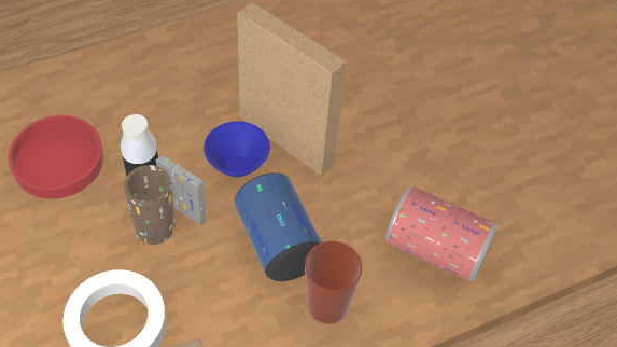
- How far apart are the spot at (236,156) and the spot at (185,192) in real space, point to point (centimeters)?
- about 12.1 cm
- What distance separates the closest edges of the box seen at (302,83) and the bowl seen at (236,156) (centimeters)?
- about 2.1 cm
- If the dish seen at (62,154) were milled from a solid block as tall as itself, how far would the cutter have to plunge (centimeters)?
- about 1.8 cm
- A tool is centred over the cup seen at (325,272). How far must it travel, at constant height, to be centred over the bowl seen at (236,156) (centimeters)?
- about 22.2 cm
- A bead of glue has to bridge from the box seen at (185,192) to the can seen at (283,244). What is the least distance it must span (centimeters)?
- about 3.4 cm
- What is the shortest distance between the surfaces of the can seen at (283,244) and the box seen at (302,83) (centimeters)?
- about 5.5 cm
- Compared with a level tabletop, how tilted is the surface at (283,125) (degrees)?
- about 90°
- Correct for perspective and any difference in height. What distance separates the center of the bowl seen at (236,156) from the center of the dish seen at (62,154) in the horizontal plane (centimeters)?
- about 23.4 cm
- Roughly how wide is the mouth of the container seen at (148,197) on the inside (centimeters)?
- about 4.6 cm
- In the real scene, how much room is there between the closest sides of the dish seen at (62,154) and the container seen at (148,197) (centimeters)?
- about 8.2 cm
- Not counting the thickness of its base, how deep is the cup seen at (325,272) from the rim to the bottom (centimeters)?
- about 8.8 cm
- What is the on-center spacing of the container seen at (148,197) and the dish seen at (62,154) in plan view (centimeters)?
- about 16.8 cm
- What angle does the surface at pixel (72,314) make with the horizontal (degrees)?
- about 0°
